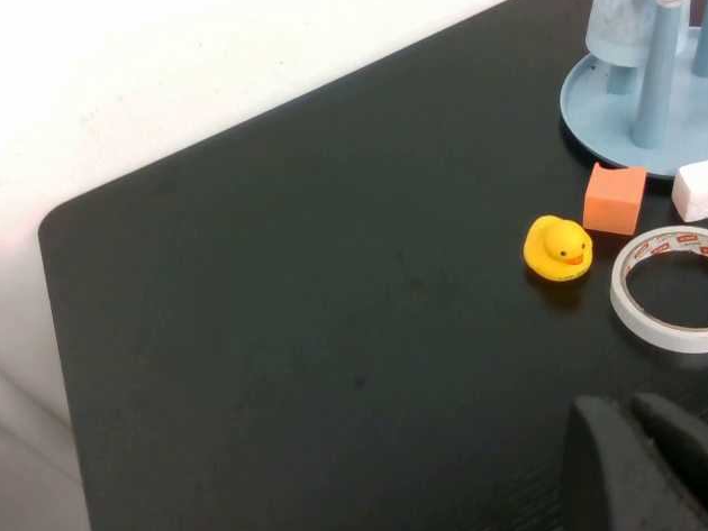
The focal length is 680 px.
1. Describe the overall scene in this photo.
A dark tabletop with a rounded corner fills most of the view, with a pale surface beyond its edge. A few small items sit toward the right, including a yellow rubber duck, an orange block, a roll of tape and a light blue stand. Dark gripper fingers show at the bottom right.
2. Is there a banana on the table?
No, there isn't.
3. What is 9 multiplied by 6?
54
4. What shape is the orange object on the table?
It is shaped like a cube.
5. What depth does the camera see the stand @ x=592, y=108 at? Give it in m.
0.592 m.
